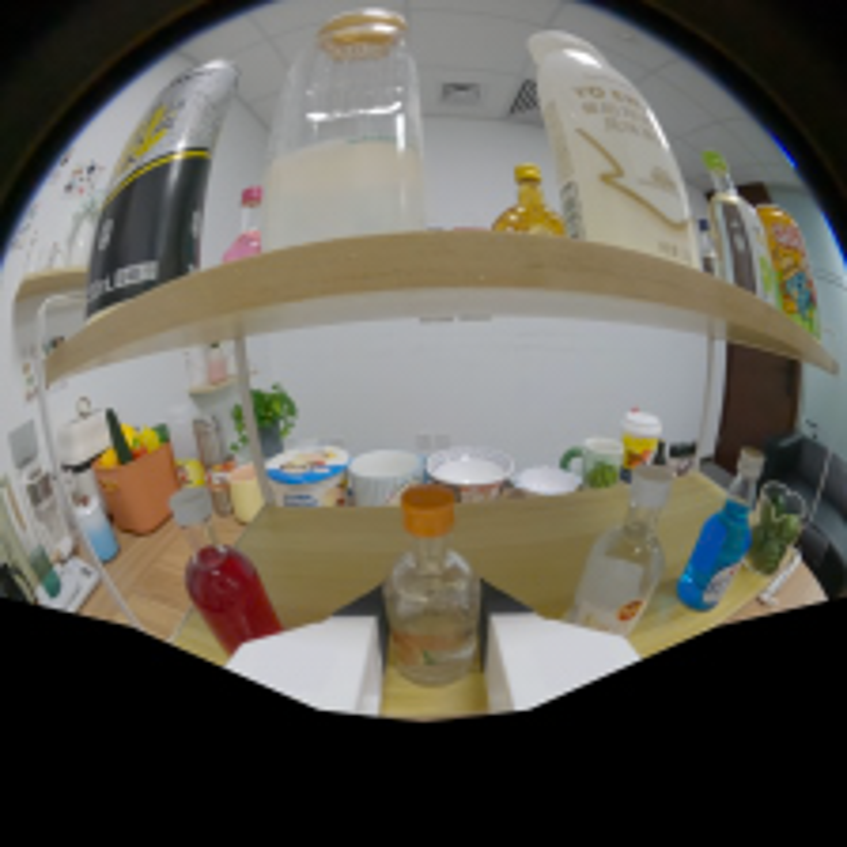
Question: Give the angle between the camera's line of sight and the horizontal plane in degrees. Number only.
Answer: 16

